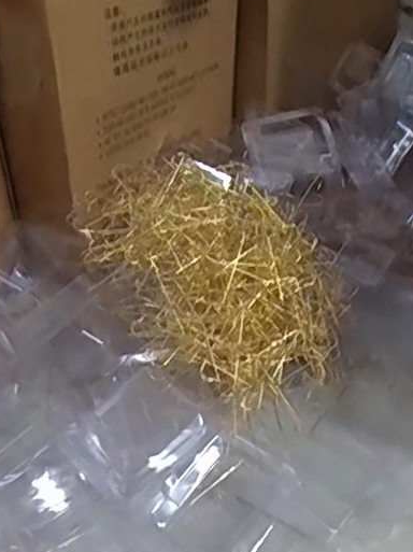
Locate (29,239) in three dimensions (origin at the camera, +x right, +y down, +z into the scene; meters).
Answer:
(-0.157, -0.032, 0.568)

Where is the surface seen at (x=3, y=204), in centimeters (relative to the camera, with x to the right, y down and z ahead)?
(-17.7, -6.2, 56.0)

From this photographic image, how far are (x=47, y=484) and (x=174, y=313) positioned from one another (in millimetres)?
137

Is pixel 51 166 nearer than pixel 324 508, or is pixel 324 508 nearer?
pixel 324 508

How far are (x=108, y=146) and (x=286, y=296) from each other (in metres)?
0.22

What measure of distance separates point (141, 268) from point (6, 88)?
0.20 meters

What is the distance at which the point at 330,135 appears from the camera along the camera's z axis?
66.1cm

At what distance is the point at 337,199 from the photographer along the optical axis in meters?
0.64

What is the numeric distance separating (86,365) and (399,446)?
0.23 meters

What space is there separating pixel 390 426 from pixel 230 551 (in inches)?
6.14

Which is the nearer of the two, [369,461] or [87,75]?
[369,461]

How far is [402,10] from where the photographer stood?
2.996ft

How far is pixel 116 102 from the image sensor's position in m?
0.56

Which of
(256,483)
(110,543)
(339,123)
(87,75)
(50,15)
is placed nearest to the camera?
(110,543)

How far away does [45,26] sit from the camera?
47.2cm

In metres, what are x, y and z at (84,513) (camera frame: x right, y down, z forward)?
(-0.075, 0.147, 0.388)

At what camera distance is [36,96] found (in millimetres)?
508

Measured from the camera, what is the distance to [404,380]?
49.5 centimetres

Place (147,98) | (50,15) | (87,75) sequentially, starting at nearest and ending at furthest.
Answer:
(50,15), (87,75), (147,98)

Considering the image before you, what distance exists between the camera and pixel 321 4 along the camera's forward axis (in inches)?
30.18

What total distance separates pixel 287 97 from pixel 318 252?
1.033 ft

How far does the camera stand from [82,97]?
0.52m

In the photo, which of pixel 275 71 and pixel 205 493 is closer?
pixel 205 493
